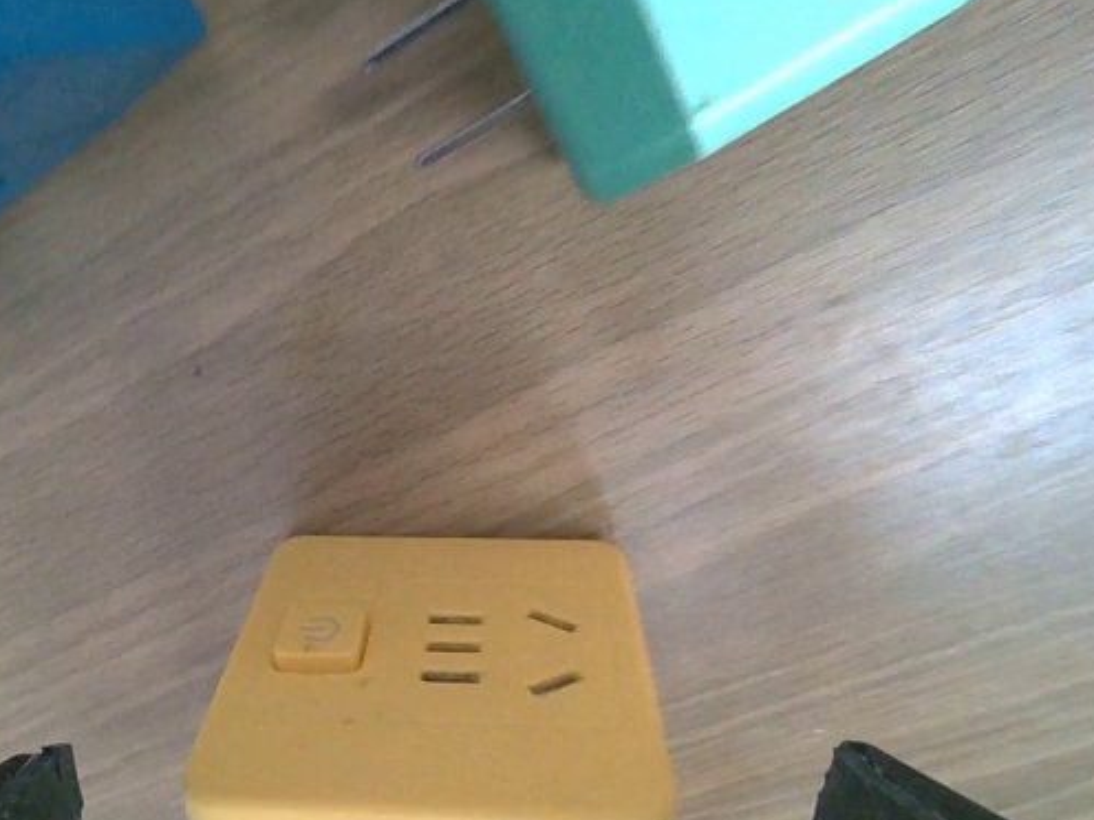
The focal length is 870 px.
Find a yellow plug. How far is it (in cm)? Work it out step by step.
Pixel: (431, 779)
Edge pixels: (188, 774), (671, 774)
Size in pixels = 671 − 188 = 483 px
True size ≈ 5.6 cm
Distance from the camera = focal length × true size ÷ size in pixels = 870 × 5.6 ÷ 483 = 10.1 cm
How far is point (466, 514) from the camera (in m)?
0.148
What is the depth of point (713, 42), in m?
0.086
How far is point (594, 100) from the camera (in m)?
0.092
